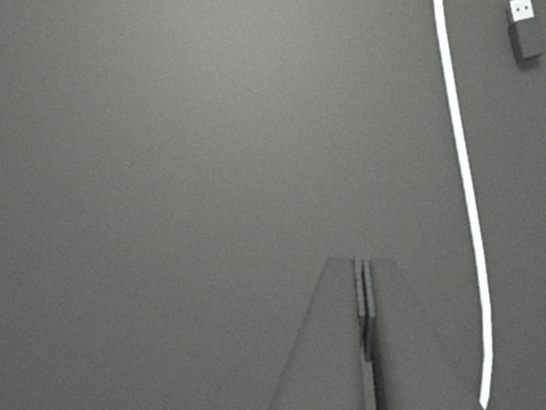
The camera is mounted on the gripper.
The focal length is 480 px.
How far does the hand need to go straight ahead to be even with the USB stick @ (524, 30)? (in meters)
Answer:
around 0.192m
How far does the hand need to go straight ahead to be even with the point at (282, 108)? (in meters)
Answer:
around 0.164m
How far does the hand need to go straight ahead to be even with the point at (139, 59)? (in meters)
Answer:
around 0.164m
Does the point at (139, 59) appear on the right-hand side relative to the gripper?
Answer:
no
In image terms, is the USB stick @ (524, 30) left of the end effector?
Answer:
no
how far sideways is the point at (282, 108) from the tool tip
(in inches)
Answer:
left: 1.4in
